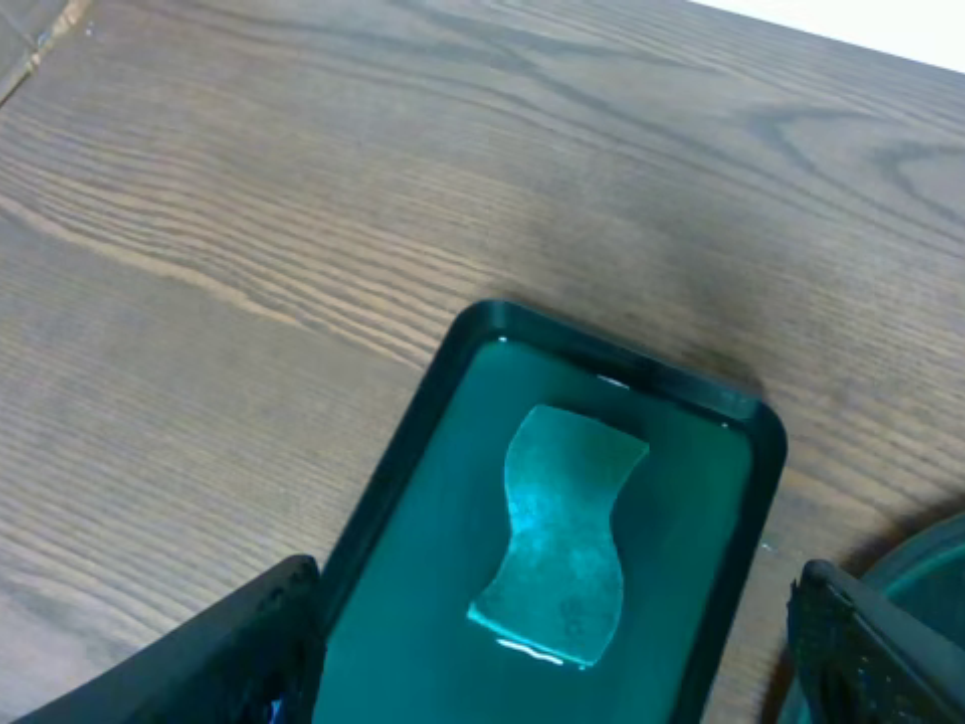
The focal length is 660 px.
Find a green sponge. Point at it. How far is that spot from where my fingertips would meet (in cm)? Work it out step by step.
Where the fingertips would meet: pixel (551, 594), depth ≈ 9.5 cm
Green sponge: pixel (563, 525), depth ≈ 32.6 cm
Ahead = object depth - fingertip depth = 32.6 - 9.5 = 23.1 cm
Right of the fingertips ≈ 0.4 cm
Down from the fingertips ≈ 4.7 cm
Total distance = sqrt(ahead^2 + right^2 + down^2) = sqrt(23.1^2 + 0.4^2 + 4.7^2) = 23.6 cm
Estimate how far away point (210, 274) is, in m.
0.42
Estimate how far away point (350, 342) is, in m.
0.40
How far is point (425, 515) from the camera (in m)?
0.36
